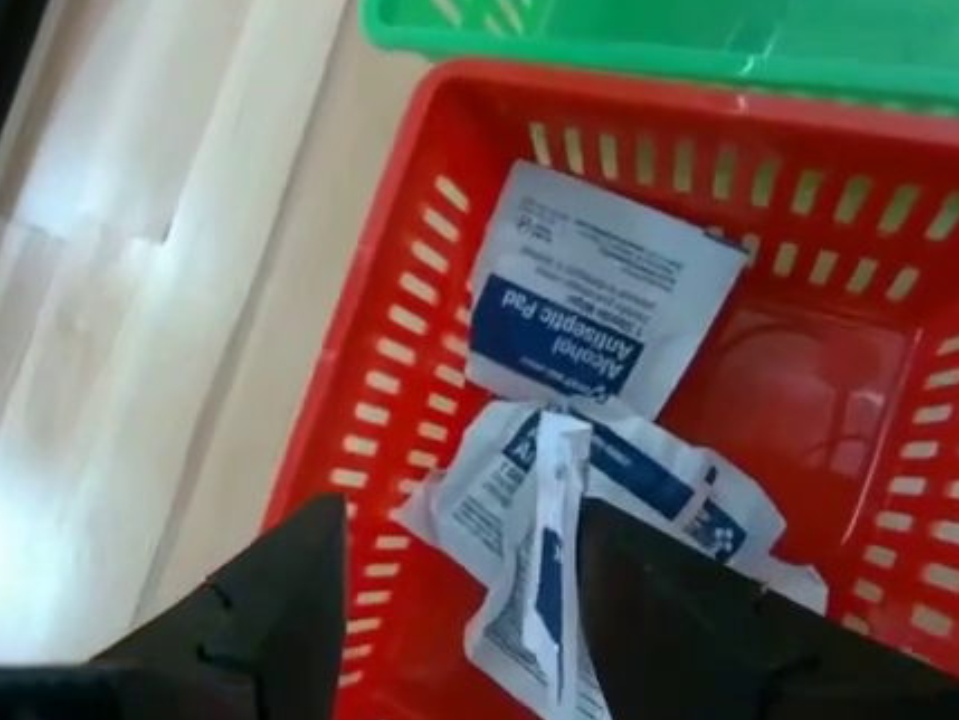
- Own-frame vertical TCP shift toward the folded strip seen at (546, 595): Down
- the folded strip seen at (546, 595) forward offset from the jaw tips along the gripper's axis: 2.3 cm
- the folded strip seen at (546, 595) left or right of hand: Right
